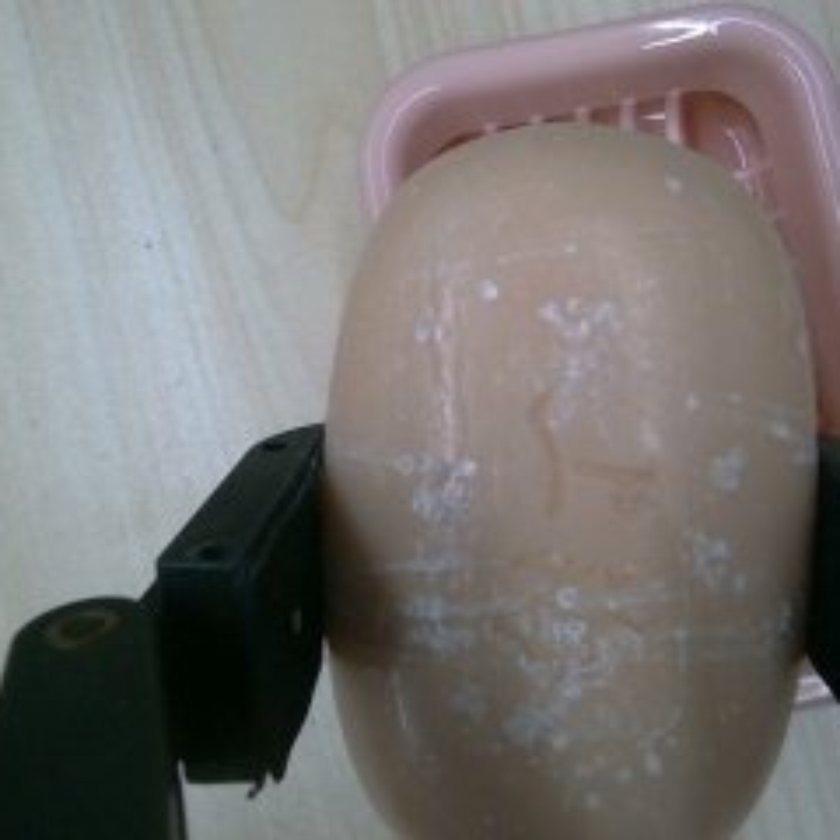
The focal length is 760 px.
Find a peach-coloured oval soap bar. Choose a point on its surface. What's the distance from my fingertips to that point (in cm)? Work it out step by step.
Where the fingertips would meet: at (541, 463), depth ≈ 11.2 cm
Peach-coloured oval soap bar: at (568, 505), depth ≈ 6.9 cm
Forward = object depth - fingertip depth = 6.9 - 11.2 = -4.3 cm
Right of the fingertips ≈ -0.1 cm
Down from the fingertips ≈ 0.1 cm
Total distance = √(forward² + right² + down²) = √((-4.3)² + (-0.1)² + 0.1²) = 4.3 cm
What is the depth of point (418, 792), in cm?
7.5
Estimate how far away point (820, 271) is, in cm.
13.6
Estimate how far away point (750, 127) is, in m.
0.14
